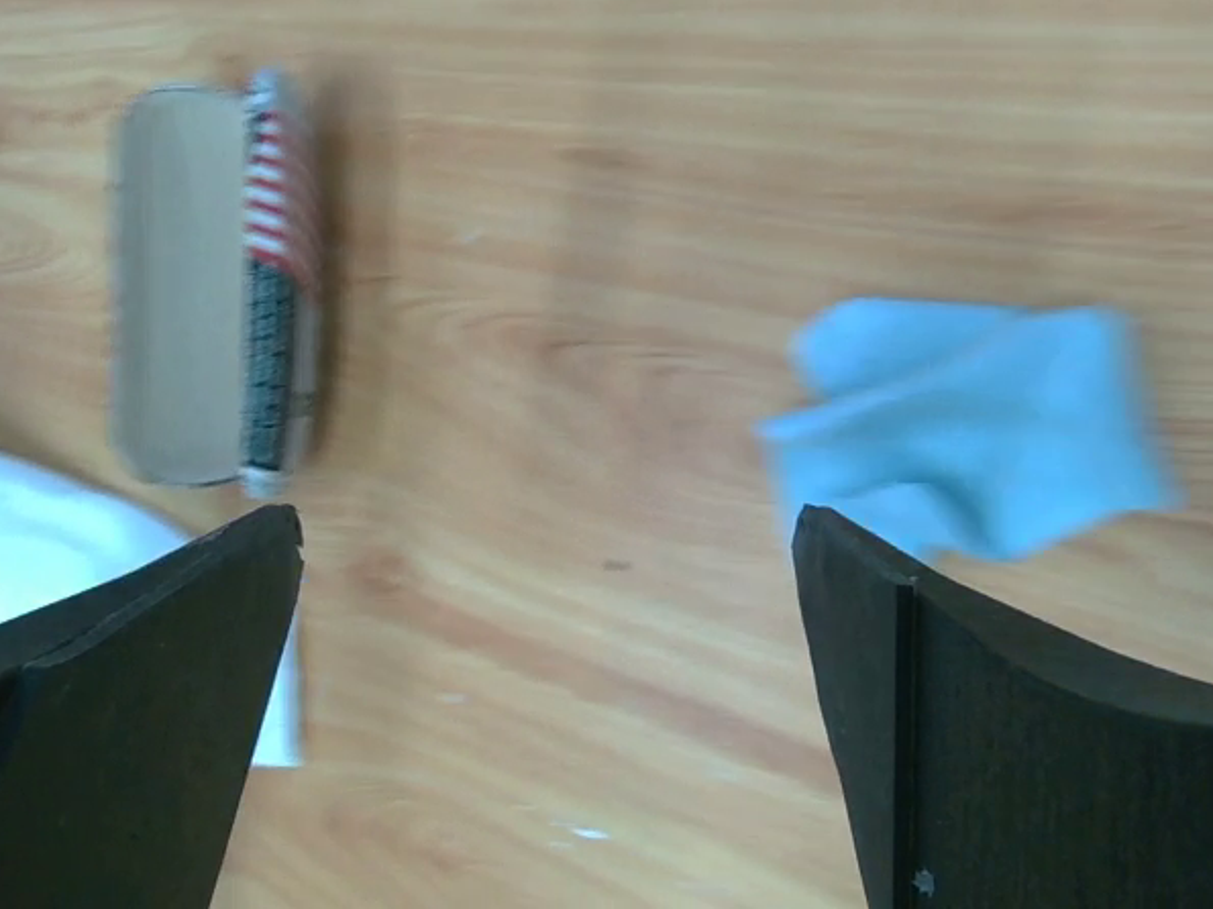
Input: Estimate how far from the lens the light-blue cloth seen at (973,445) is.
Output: 235 millimetres or so.
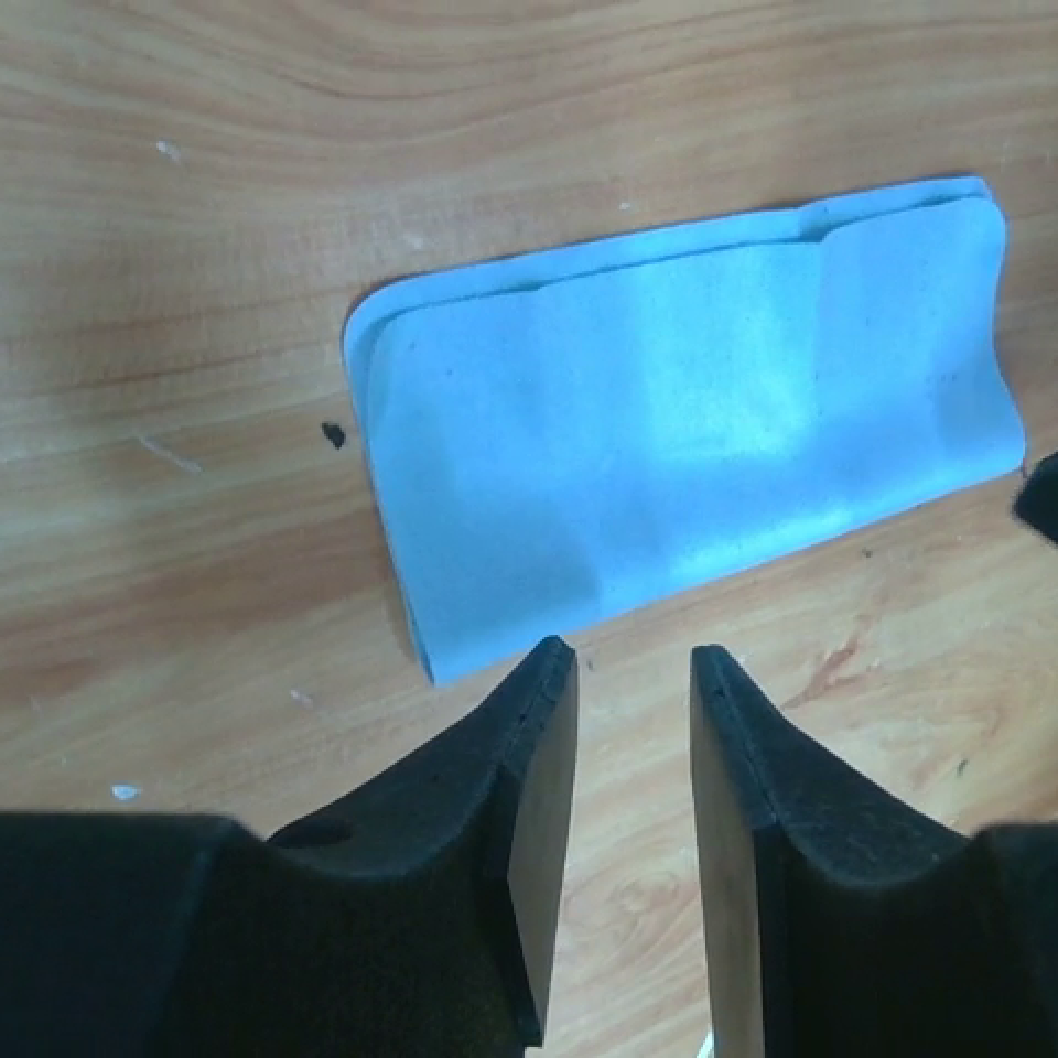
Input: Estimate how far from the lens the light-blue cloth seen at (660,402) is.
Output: 173 millimetres or so.
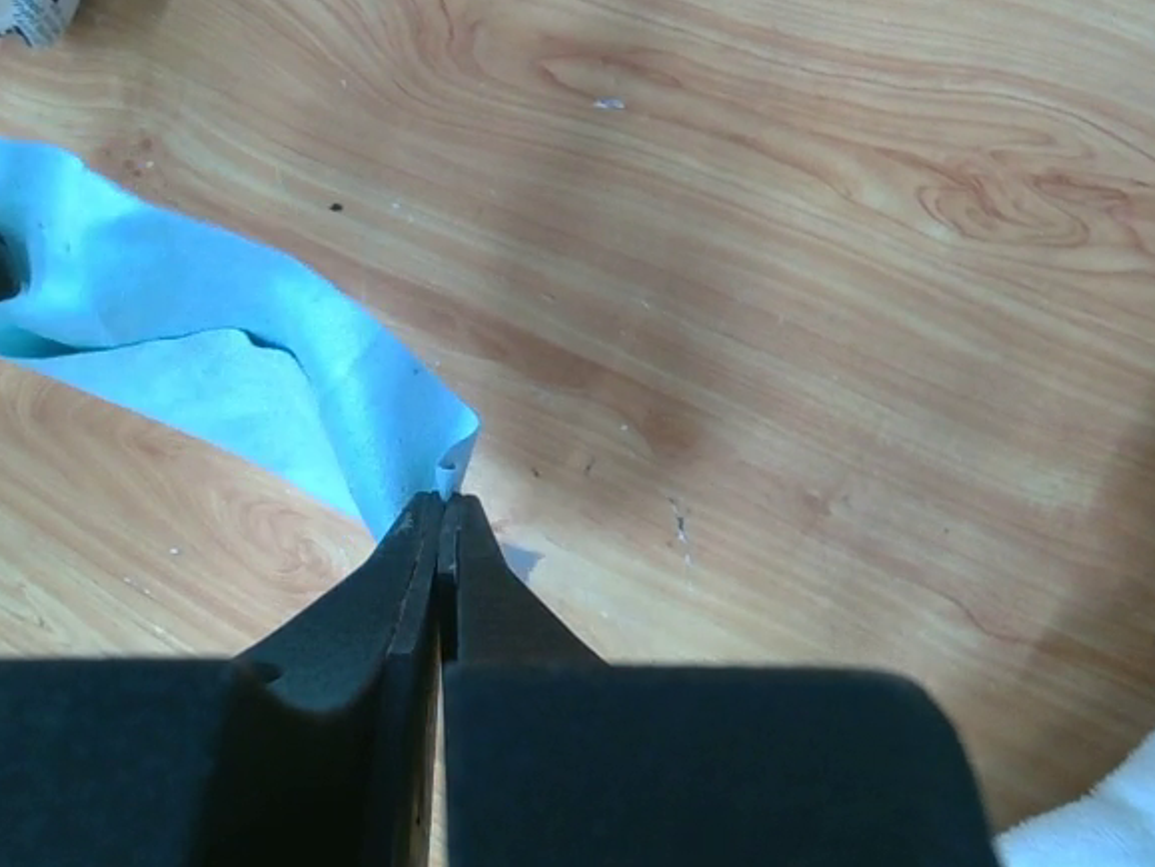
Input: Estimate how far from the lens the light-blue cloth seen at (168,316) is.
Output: 155 millimetres or so.
